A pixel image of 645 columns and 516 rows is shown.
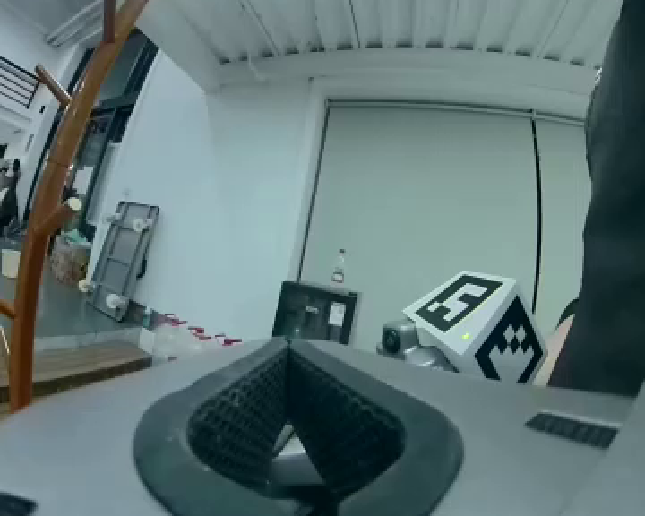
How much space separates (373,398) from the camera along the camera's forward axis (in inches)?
3.00

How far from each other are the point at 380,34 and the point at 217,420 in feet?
7.912

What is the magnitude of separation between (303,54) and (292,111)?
1.797 feet

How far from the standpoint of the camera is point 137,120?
240.9 centimetres

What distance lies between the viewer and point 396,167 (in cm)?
201.9

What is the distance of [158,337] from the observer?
81.73 inches

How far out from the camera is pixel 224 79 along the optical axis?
7.010 ft

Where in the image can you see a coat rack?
(56, 203)

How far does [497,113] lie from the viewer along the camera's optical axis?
1.882 m

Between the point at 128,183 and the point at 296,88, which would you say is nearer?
the point at 296,88

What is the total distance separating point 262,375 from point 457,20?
2.328 metres

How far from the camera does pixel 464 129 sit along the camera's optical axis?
76.00 inches

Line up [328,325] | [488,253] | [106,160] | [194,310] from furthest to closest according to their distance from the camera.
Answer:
[106,160] → [194,310] → [488,253] → [328,325]

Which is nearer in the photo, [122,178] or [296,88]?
[296,88]

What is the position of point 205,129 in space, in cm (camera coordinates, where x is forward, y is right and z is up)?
(221.1, -110.3, 119.8)

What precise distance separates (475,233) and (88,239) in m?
4.041

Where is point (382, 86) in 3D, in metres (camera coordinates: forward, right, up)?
(1.923, 0.525, 1.367)

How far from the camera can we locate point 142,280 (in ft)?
7.354
